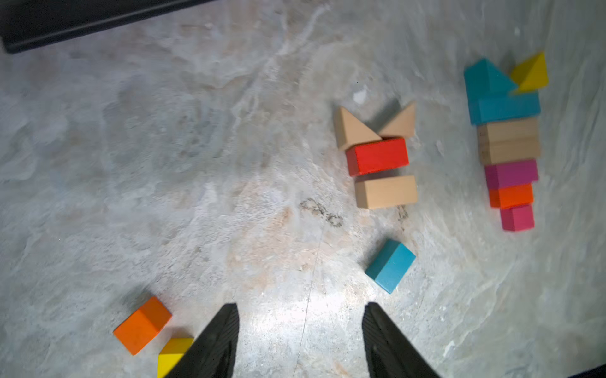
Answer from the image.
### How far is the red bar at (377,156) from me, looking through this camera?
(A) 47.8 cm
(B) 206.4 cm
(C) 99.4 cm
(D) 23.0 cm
D

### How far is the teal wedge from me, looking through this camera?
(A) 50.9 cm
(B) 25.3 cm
B

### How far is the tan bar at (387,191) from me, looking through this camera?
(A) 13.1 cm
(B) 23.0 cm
B

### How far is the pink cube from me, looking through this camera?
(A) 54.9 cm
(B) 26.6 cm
B

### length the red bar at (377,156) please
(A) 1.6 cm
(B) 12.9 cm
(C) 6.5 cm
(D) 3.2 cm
C

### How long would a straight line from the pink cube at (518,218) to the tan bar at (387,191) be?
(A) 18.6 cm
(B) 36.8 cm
A

